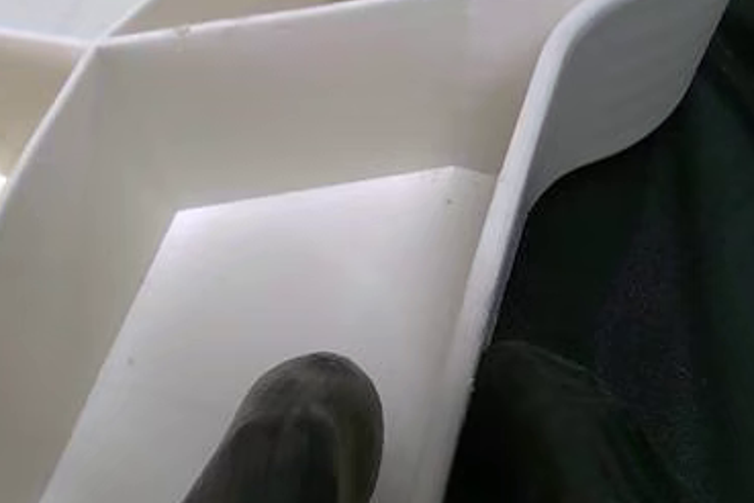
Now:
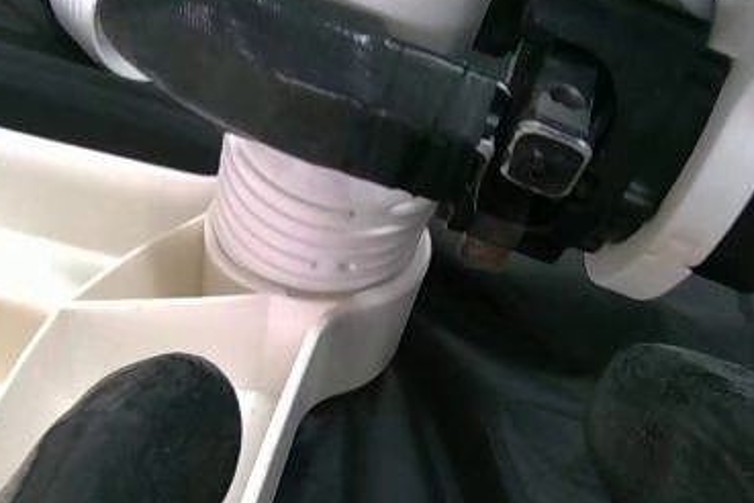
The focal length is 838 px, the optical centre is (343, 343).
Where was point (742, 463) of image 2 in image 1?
on the gripper
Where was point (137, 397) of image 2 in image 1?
on the gripper
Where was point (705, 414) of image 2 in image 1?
on the gripper
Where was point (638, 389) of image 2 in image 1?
on the gripper
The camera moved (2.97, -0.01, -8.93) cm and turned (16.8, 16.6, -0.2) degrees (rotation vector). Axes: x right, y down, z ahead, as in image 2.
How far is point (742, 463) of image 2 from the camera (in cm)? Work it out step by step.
In image 1: it moves with the camera, so can't triangulate
Depth ≈ 7.1 cm
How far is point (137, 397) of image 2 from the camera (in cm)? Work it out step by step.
In image 1: it moves with the camera, so can't triangulate
Depth ≈ 8.2 cm
